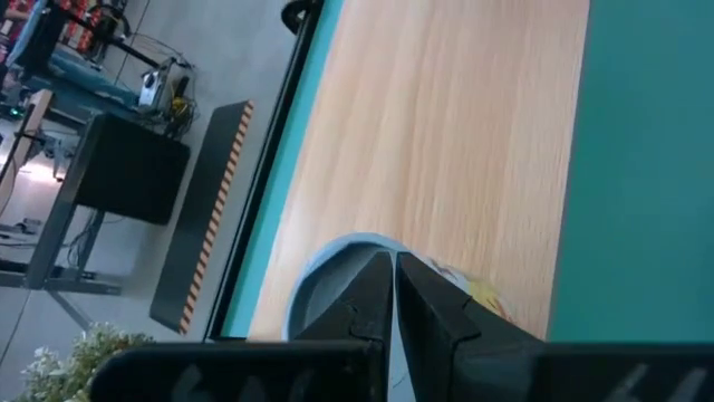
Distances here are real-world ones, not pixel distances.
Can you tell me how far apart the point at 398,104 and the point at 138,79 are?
388.1cm

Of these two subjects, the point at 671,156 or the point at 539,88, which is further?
the point at 671,156

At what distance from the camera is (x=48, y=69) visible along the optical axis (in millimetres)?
2623

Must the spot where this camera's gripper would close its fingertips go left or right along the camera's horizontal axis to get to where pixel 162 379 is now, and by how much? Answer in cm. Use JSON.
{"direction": "left", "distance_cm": 3.0}

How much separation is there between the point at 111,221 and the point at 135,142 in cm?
106.6

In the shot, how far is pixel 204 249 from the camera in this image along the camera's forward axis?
2130 millimetres

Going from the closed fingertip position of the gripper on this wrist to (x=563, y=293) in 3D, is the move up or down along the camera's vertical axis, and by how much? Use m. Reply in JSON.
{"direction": "down", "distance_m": 0.050}

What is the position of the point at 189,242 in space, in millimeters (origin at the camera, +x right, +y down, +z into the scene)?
(-1074, 241, 2260)

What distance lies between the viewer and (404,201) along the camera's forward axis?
0.221 meters

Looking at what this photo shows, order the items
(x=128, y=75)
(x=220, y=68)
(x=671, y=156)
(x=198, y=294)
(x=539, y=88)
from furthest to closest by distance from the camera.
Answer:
(x=128, y=75) > (x=220, y=68) > (x=198, y=294) > (x=671, y=156) > (x=539, y=88)

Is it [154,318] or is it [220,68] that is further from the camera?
[220,68]

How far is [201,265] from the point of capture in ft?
6.883

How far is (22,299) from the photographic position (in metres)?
3.609

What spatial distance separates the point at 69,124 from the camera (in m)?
2.653

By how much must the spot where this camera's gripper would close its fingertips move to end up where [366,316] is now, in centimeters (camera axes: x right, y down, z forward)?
(-0.9, 0.2, -4.3)

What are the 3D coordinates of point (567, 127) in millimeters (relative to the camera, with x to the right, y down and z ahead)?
(102, -38, 177)

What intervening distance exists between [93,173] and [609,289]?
8.835 feet

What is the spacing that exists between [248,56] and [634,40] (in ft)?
8.858

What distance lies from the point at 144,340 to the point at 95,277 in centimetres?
315.6

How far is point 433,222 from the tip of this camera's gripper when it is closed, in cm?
10.1

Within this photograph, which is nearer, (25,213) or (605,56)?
(605,56)

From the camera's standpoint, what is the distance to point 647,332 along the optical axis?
24.5 cm

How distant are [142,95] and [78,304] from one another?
1.835 metres

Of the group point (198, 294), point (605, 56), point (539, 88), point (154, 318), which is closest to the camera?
point (539, 88)

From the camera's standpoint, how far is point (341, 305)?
71 millimetres

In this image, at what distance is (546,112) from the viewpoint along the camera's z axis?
185 mm

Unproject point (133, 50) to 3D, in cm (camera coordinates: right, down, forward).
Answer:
(-208.9, -141.3, 329.5)
